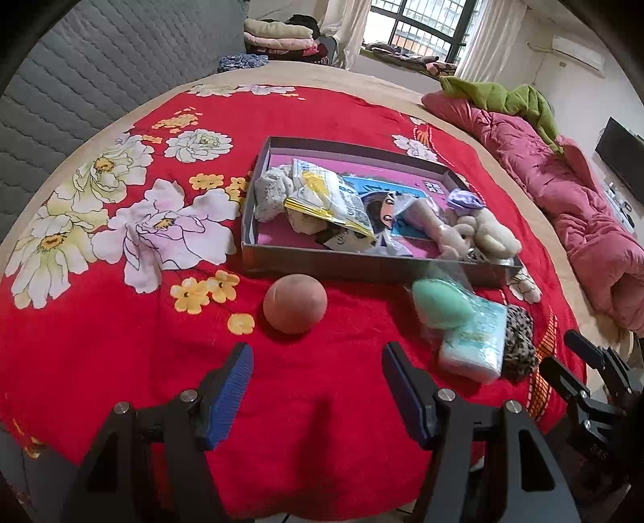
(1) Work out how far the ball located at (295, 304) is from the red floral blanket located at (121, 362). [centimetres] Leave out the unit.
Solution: 13.3
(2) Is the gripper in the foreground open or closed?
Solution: The gripper is open.
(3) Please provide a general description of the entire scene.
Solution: The photo shows a bedroom in which a red blanket with a floral pattern is spread over a bed. A shallow box filled with packets and soft items rests on the blanket, and several other objects lie beside it. A pink quilt, a barred window and a wall-mounted air conditioner are visible in the background.
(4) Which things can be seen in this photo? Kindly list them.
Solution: Floral blanket, shallow box, packets, plush toys, round objects, pink quilt, folded textiles, window, curtains, air conditioner, black grippers
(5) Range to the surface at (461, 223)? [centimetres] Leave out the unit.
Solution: 22.5
